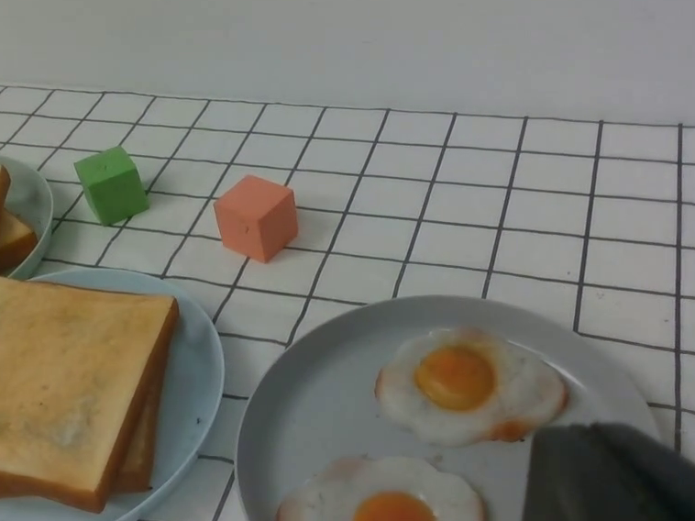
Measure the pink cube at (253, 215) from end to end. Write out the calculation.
True size ≈ 5.4 cm
Edges: (217, 199), (296, 234)
Size in the image = √((296 − 217)² + (234 − 199)²) = 86 px
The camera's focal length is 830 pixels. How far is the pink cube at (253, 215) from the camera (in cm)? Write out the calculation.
Distance from the camera = focal length × true size / size in the image = 830 × 5.4 / 86 = 52.1 cm
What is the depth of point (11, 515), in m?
0.41
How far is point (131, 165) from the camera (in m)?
0.55
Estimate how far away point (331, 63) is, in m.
0.61
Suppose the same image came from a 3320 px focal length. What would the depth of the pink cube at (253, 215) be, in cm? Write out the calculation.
Distance from the camera = focal length × true size / size in the image = 3320 × 5.4 / 86 = 208.5 cm
